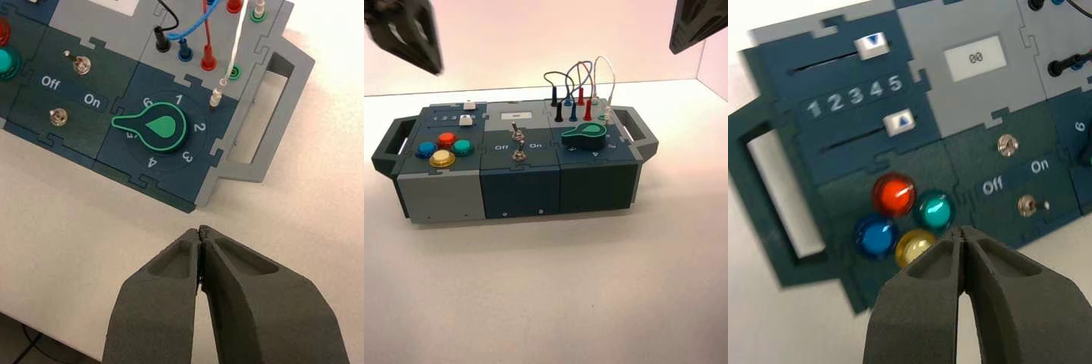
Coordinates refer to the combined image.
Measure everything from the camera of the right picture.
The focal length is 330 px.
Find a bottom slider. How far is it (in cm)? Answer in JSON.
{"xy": [900, 122], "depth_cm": 23.3}
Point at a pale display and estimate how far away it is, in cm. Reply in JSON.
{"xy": [976, 59], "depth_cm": 26.0}
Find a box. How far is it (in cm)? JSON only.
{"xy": [998, 114], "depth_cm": 26.7}
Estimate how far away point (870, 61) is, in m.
0.235
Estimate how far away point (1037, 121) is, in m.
0.278
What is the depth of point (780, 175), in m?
0.300
